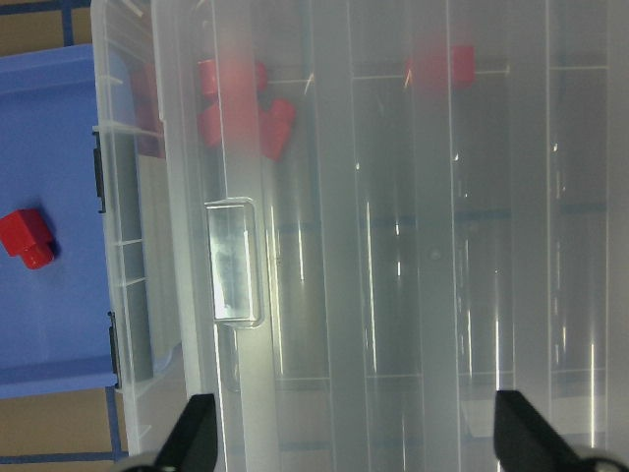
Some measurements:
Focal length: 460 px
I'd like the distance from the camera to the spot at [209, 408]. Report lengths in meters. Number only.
0.137
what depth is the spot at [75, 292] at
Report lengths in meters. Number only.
0.474
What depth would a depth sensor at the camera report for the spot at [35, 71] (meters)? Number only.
0.433
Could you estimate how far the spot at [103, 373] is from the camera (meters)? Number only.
0.458
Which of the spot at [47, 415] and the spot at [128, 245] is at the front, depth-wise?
spot at [128, 245]
